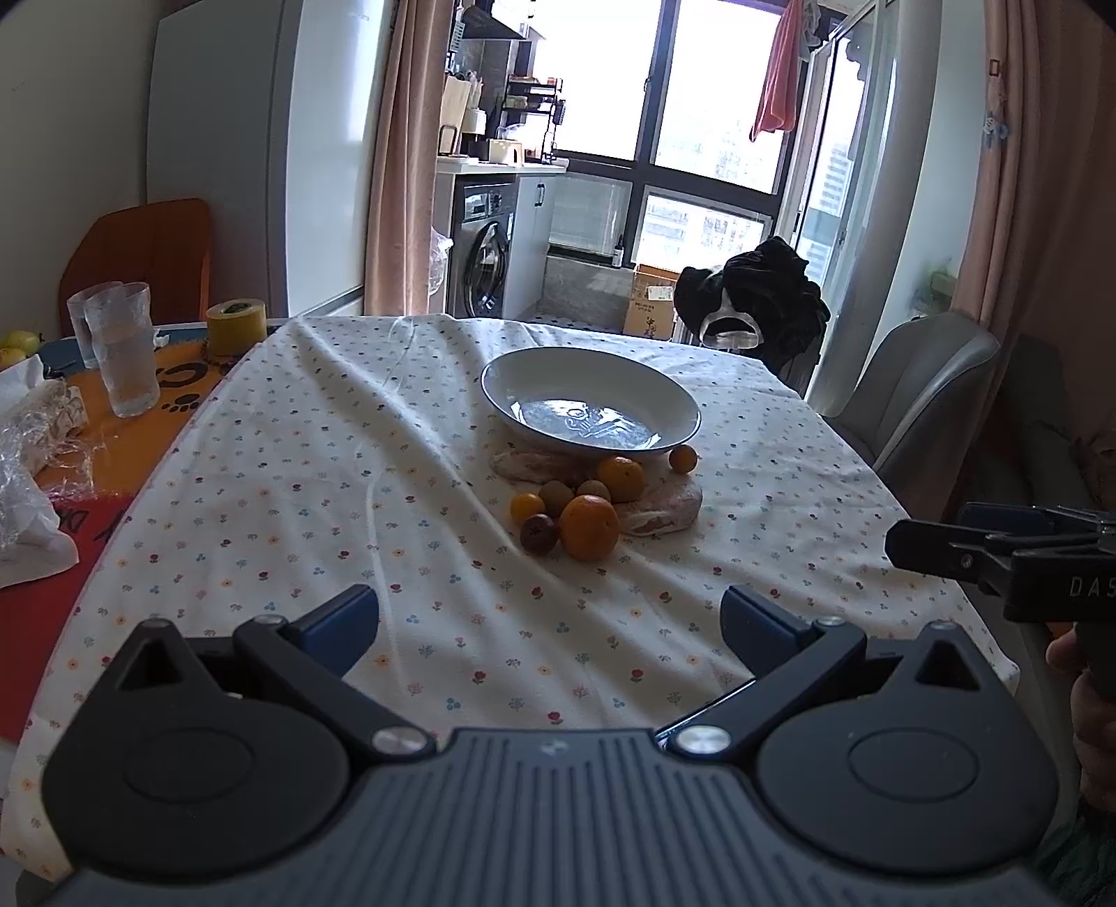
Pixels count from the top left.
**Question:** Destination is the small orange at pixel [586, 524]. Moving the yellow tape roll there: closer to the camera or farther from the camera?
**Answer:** Closer

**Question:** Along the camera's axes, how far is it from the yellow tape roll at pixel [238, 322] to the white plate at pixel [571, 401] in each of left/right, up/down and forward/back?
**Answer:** Right by 0.394 metres, down by 0.106 metres and forward by 0.001 metres

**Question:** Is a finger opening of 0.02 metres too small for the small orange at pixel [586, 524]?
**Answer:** Yes

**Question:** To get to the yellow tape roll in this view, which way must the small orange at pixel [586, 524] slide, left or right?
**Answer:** Left

